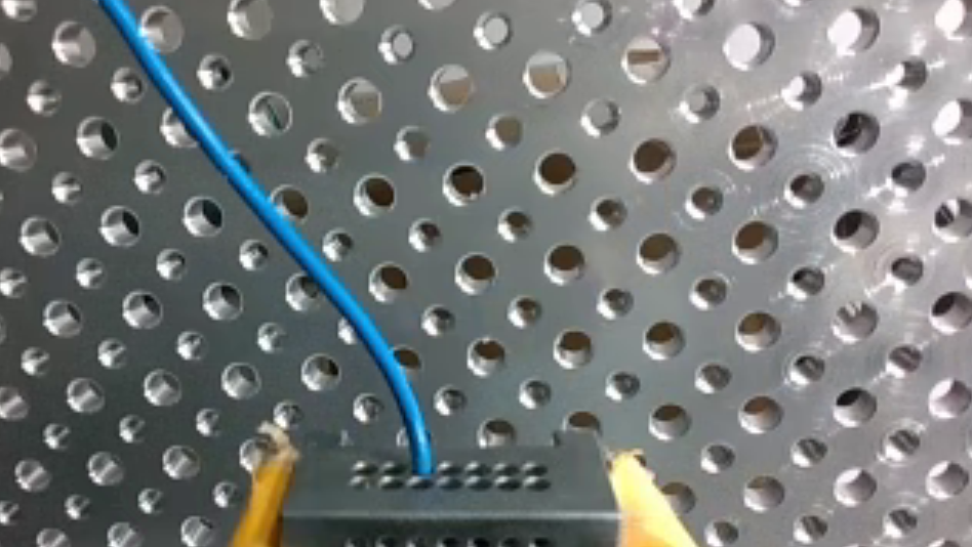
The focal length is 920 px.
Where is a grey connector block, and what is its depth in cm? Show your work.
Location: (509, 517)
Endpoints: (284, 508), (616, 508)
Size in the image = 616 − 284 = 332 px
Real size ≈ 4.0 cm
Distance = focal length × real size ÷ size in the image = 920 × 4.0 ÷ 332 = 11.1 cm
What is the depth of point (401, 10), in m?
0.192
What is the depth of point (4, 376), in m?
0.231
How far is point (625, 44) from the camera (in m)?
0.189
